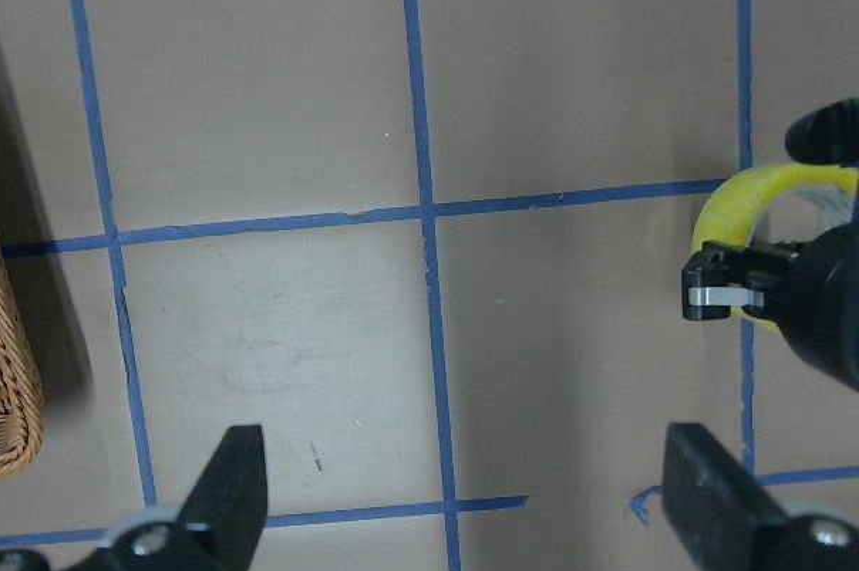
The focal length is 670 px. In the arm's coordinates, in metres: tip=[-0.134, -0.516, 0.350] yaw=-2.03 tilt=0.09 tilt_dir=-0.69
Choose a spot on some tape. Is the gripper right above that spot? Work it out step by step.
Tape: at (731, 216)
Spot straight below the gripper: (432, 276)
Offset right in the picture ≈ 0.185 m
Offset up in the picture ≈ 0.045 m
Picture right, in the arm's axes = (cos(yaw), sin(yaw)) = (cos(-2.03), sin(-2.03)) = (-0.443, -0.896)
Picture up, in the arm's axes = (-sin(yaw), cos(yaw)) = (0.896, -0.443)
Move = offset right × picture right + offset up × picture up = 0.185 × (-0.443, -0.896) + 0.045 × (0.896, -0.443) = (-0.042, -0.186) m
Target = tip + move = (-0.134, -0.516) + (-0.042, -0.186) = (-0.176, -0.702) m
Distance to move = √((-0.042)² + (-0.186)²) = 0.191 m
Lined up (within 0.02 m)? 0.191 ≥ 0.02, so no
